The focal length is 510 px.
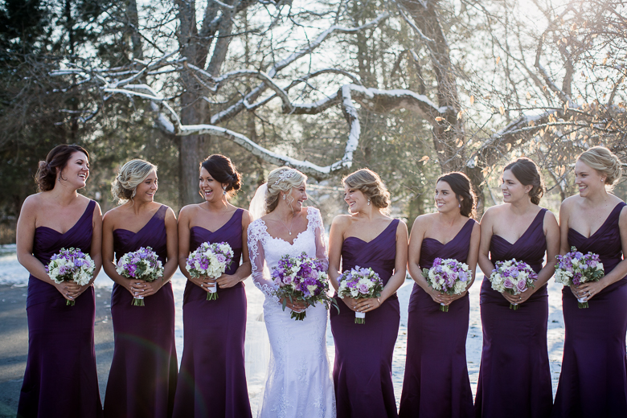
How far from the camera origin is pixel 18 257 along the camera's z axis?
4.34 meters

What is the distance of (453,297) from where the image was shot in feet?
14.0

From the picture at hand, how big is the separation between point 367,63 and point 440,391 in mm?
15807

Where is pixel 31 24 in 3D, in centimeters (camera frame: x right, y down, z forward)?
(-977, -641, 1790)

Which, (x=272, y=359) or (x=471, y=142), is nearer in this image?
(x=272, y=359)

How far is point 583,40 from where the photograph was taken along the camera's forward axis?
6.27 meters

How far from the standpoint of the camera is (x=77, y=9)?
1551 cm

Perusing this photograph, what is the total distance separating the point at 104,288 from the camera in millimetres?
13931

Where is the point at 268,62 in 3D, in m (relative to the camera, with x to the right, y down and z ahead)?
(-1.43, -4.63, 16.07)

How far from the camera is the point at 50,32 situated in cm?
1818

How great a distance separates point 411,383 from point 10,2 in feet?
64.3

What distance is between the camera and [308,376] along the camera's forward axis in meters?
4.32

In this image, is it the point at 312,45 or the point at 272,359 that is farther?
the point at 312,45

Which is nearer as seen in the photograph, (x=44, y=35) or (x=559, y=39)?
(x=559, y=39)

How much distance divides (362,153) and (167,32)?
641cm

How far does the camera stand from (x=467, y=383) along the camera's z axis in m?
4.29

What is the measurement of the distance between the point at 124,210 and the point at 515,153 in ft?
15.9

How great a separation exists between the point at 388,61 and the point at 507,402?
15.6 metres

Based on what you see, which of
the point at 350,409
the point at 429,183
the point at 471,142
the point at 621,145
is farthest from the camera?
the point at 429,183

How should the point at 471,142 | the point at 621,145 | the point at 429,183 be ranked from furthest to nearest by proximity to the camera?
the point at 429,183, the point at 471,142, the point at 621,145

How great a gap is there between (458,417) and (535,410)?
69cm

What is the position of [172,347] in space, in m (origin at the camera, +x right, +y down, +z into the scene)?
(-1.27, 1.25, 4.64)

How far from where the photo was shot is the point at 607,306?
14.0 ft
